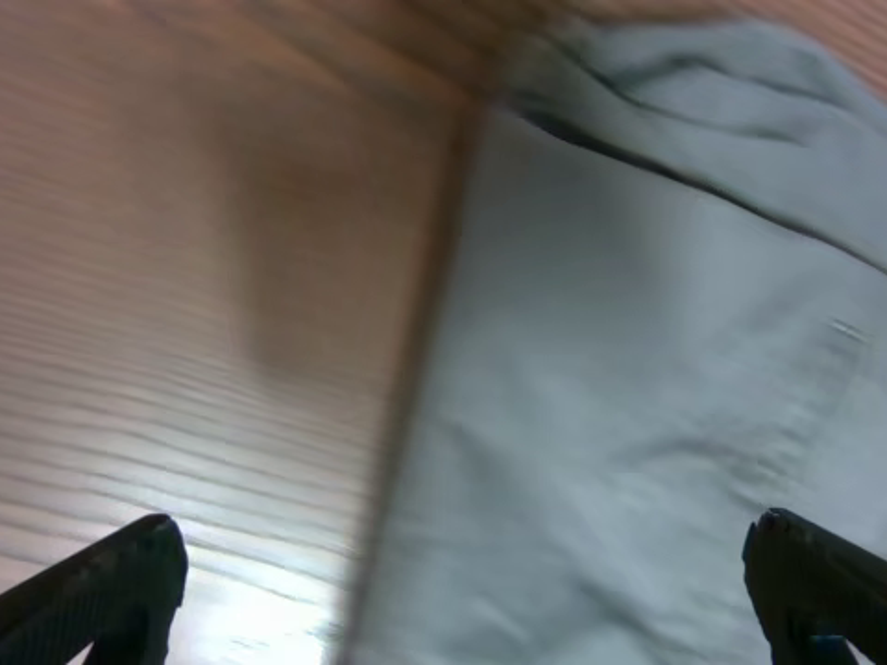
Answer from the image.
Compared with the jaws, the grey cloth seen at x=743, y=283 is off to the right.
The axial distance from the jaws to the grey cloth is 7 inches.
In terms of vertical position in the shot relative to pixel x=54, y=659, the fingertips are further up.
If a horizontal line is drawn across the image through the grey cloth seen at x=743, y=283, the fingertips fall below it.
